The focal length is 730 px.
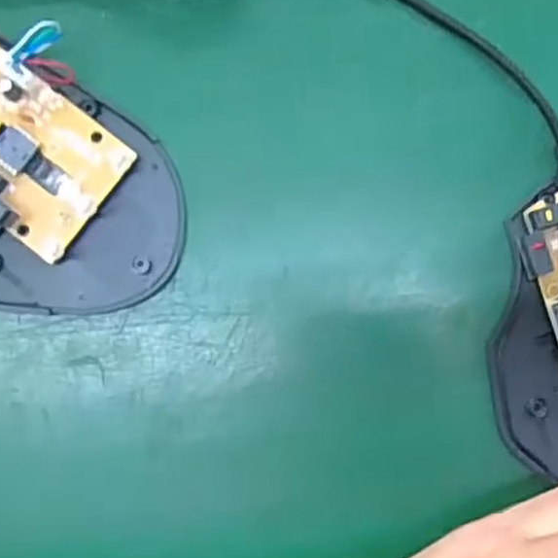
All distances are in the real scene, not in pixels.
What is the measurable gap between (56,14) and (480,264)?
0.527ft

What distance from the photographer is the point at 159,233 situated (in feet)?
0.775

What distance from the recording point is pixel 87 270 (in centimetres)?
23.6

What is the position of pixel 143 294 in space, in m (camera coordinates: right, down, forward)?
(-0.043, 0.005, 0.235)

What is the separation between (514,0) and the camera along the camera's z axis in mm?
238

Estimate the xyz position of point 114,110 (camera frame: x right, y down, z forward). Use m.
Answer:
(-0.053, -0.053, 0.239)

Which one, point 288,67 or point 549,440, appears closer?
point 549,440

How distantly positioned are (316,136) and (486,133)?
2.15 inches

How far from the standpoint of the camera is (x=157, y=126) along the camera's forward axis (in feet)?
0.784

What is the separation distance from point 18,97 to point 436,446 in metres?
0.175

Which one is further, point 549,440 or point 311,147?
point 311,147

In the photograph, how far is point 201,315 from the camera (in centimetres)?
23.4

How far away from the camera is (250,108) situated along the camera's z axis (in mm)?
241

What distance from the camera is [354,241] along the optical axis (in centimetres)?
23.9

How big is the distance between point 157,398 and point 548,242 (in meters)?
0.131

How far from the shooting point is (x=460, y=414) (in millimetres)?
238

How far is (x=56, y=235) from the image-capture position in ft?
0.756

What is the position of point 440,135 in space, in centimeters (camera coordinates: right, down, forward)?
(5.3, -4.6, 24.1)

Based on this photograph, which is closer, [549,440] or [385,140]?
[549,440]

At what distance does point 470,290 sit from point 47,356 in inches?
5.40
